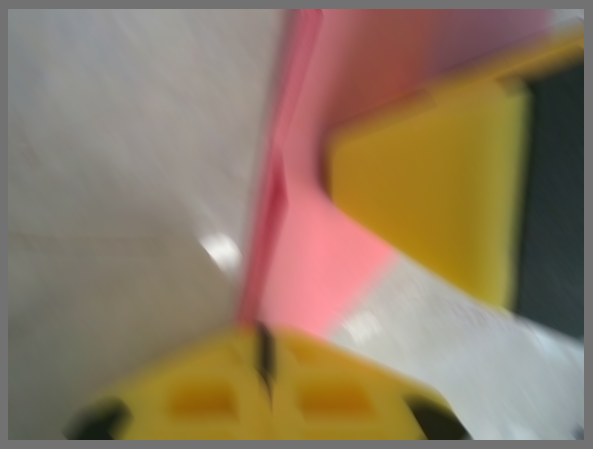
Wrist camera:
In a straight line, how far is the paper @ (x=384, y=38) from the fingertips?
73 mm.
